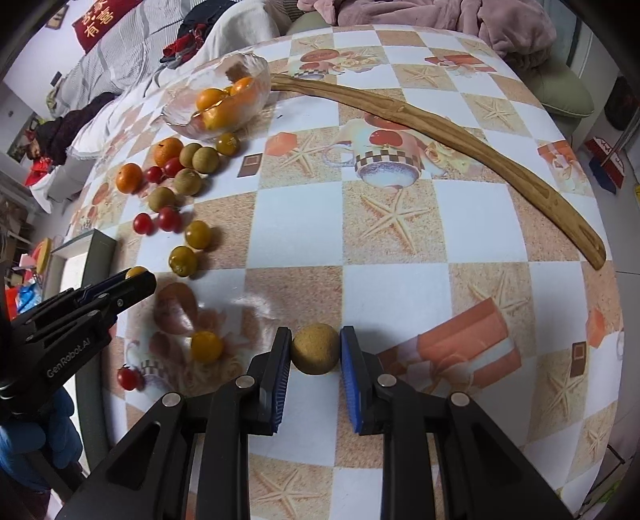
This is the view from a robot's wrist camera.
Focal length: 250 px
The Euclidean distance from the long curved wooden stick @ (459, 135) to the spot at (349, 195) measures 0.107 meters.
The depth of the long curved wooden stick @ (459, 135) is 0.147 meters.
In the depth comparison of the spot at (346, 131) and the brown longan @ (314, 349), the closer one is the brown longan @ (314, 349).
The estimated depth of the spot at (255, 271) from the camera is 0.163 meters.
